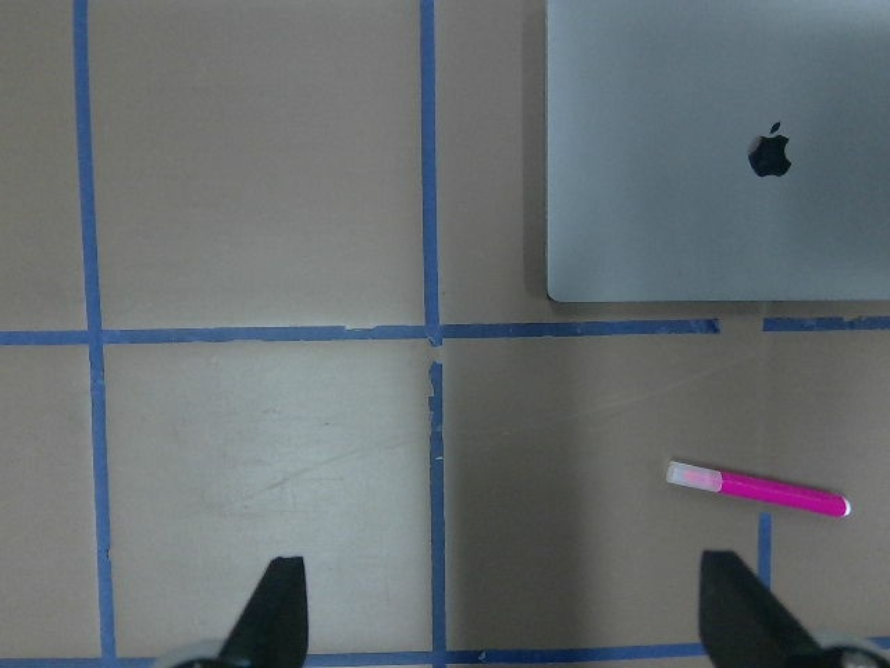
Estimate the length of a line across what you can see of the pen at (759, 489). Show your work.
Actual span ≈ 13.8 cm
Endpoints: (666, 470), (852, 508)
Apparent span = √((852 - 666)² + (508 - 470)²) = 190 px
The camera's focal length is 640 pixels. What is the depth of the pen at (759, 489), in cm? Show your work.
Distance = focal length × actual span / apparent span = 640 × 13.8 / 190 = 46.5 cm
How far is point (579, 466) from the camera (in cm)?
46.7
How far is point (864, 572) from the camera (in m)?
0.475
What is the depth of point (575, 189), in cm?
45.2
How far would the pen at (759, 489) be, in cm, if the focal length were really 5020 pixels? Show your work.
Distance = focal length × actual span / apparent span = 5020 × 13.8 / 190 = 364.6 cm
